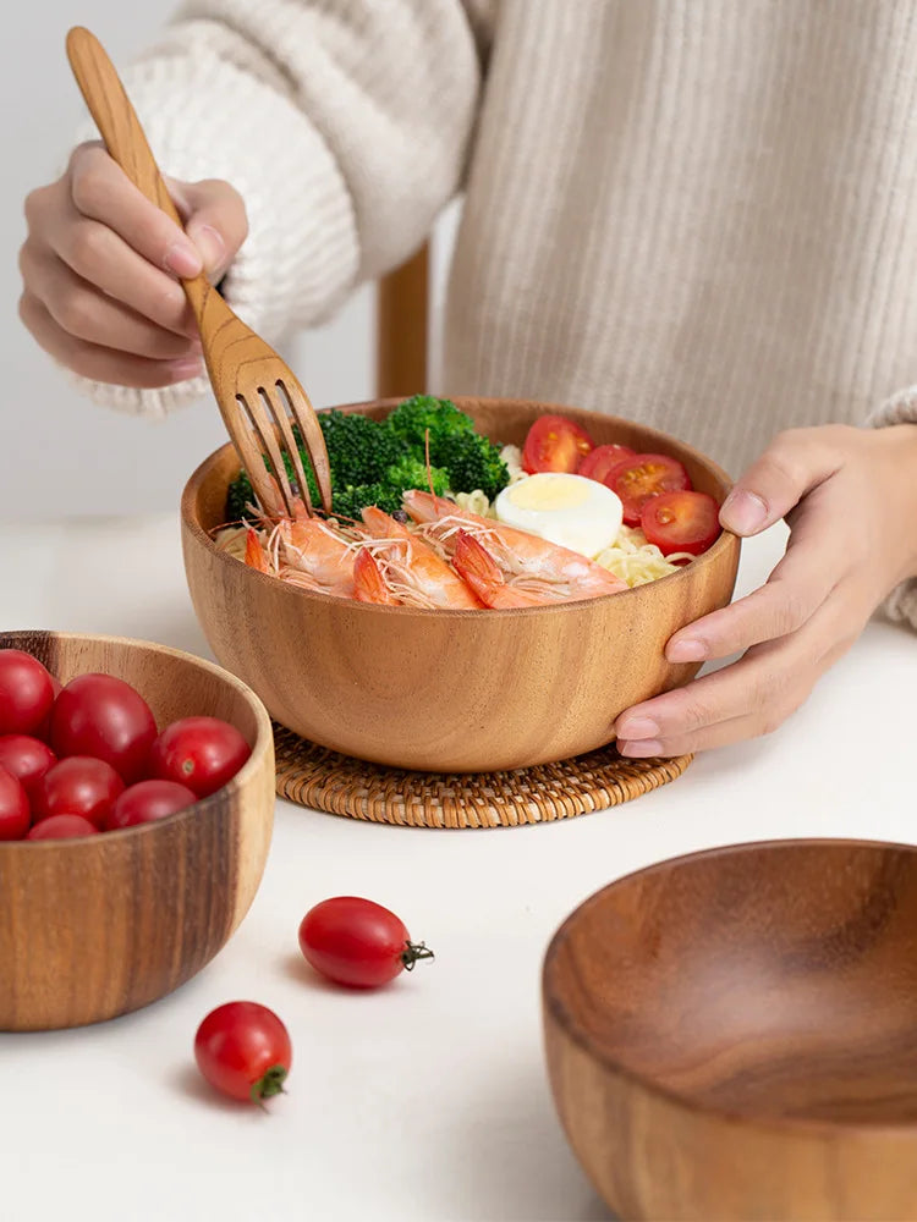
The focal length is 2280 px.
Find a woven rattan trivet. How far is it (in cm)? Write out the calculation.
Location: (461, 791)
Edge pixels: (278, 783), (677, 776)
Apparent span = √((677 − 278)² + (783 − 776)²) = 399 px
Real span ≈ 12.6 cm
Depth = focal length × real span ÷ apparent span = 2280 × 12.6 ÷ 399 = 72.0 cm
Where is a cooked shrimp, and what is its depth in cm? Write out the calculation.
Location: (511, 555)
Edge pixels: (406, 508), (619, 592)
Apparent span = √((619 − 406)² + (592 − 508)²) = 229 px
Real span ≈ 7.4 cm
Depth = focal length × real span ÷ apparent span = 2280 × 7.4 ÷ 229 = 73.7 cm
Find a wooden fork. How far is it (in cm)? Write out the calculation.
Location: (221, 334)
Edge pixels: (71, 29), (309, 510)
Apparent span = √((309 − 71)² + (510 − 29)²) = 537 px
Real span ≈ 18.7 cm
Depth = focal length × real span ÷ apparent span = 2280 × 18.7 ÷ 537 = 79.4 cm
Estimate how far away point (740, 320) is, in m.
1.052
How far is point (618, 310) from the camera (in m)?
1.075
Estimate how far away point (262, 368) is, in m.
0.792
